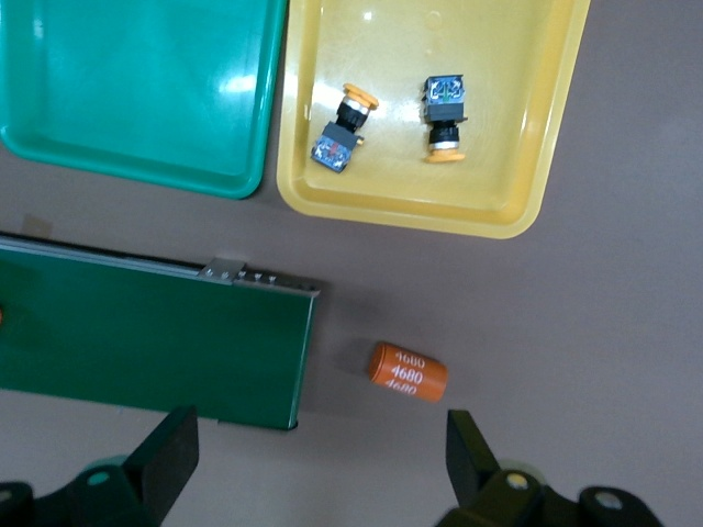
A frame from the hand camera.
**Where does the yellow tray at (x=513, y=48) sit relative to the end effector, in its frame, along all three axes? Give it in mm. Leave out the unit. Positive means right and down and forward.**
(+168, -240, +275)

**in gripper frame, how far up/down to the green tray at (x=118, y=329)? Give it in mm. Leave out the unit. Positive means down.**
+30

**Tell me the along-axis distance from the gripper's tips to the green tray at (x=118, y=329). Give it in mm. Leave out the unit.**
242

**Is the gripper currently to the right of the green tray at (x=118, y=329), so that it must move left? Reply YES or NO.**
YES

